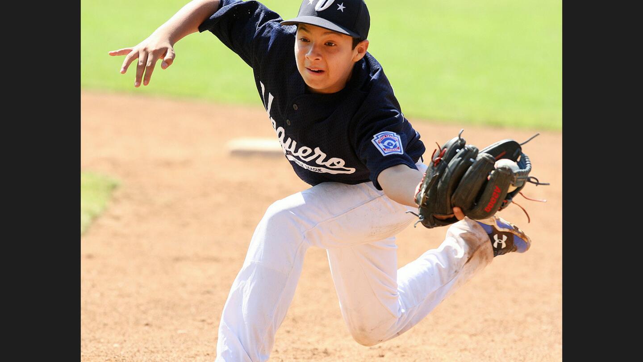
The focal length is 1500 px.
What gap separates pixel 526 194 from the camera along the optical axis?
16.2m

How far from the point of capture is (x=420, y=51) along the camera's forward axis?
100 ft

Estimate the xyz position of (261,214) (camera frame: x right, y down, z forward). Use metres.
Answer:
(-0.57, 0.32, 14.41)

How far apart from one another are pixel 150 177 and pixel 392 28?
17.8m

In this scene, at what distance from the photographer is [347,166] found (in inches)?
259

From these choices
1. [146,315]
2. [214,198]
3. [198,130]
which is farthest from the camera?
[198,130]

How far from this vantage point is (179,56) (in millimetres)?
28391

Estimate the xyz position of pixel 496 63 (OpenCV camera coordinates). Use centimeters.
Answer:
(342, -229, 2917)

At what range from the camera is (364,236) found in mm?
6633

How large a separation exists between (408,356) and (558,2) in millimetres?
30720

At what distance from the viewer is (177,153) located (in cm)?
1775

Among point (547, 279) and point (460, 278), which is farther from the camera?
point (547, 279)

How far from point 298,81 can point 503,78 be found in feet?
69.1

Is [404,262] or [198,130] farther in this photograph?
[198,130]

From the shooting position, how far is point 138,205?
47.8 ft

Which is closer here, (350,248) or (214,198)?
(350,248)

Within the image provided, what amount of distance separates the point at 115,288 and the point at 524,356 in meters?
3.47

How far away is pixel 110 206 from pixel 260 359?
331 inches

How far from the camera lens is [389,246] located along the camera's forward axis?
287 inches

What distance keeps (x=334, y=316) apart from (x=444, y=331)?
904mm

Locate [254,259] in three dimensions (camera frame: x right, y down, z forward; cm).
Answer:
(-28, 32, 615)

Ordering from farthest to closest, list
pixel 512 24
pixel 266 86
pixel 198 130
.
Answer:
pixel 512 24 → pixel 198 130 → pixel 266 86

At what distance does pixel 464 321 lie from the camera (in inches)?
394
